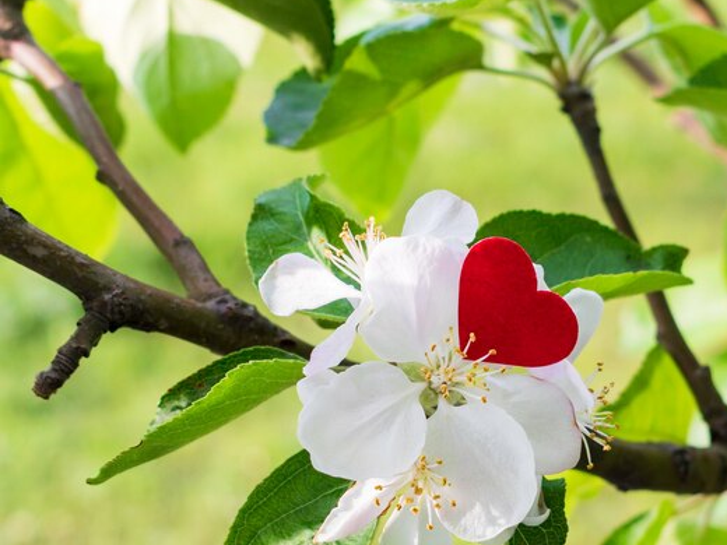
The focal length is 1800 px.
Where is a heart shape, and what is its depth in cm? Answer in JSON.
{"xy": [510, 309], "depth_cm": 26.2}
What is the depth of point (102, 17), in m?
0.416
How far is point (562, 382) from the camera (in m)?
0.268
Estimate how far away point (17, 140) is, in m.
0.415
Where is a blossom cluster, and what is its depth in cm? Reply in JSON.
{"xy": [439, 383], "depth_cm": 26.7}
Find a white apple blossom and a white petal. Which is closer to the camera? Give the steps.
White apple blossom: pixel (351, 263), depth ~ 30.0 cm
White petal: pixel (481, 468), depth ~ 26.2 cm
Comparison: 26.2 < 30.0
Closer to the camera: white petal
